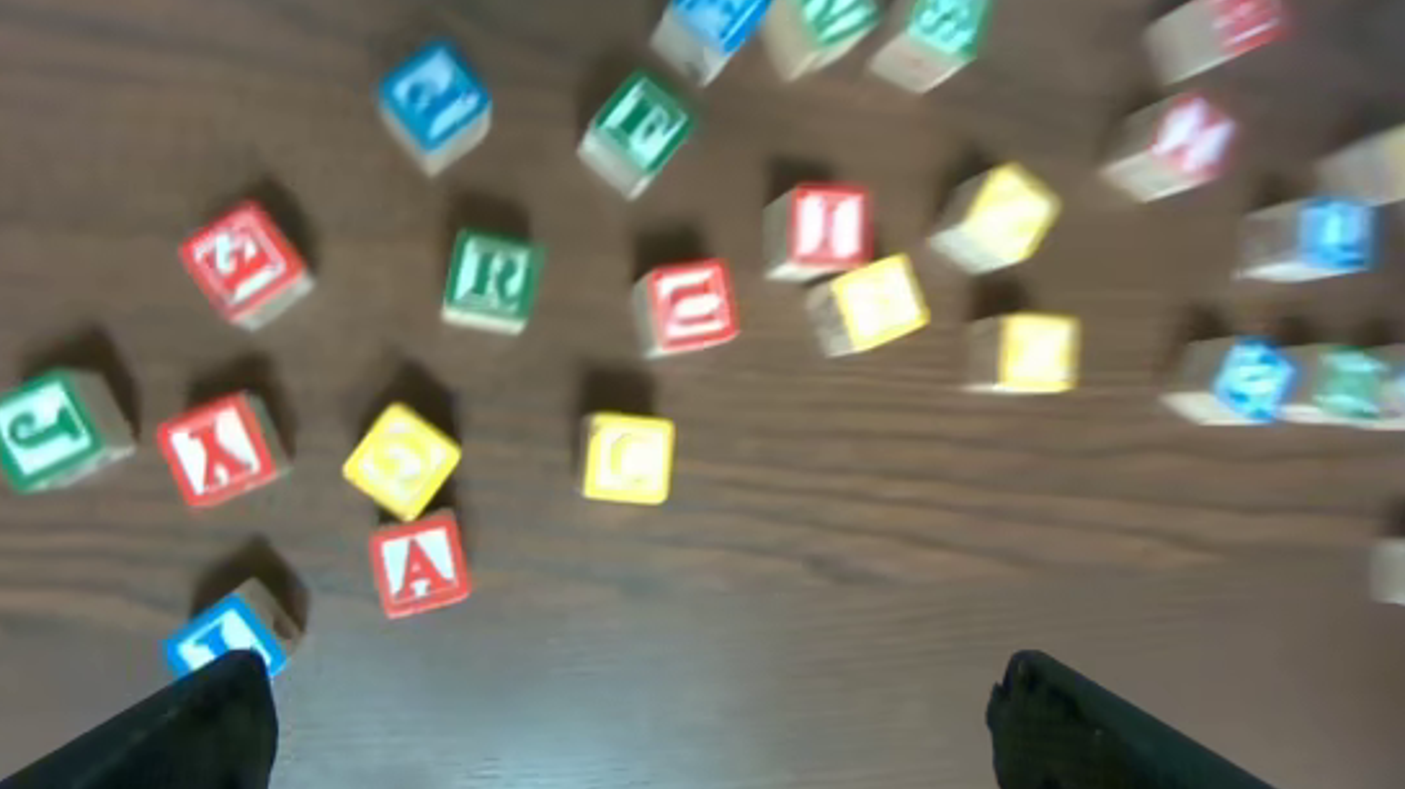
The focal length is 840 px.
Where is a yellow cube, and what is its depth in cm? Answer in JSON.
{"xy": [400, 465], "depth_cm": 29.0}
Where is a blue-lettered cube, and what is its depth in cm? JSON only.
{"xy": [720, 1], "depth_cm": 31.5}
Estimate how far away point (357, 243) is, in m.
0.317
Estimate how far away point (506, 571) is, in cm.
32.5
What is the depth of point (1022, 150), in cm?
37.3
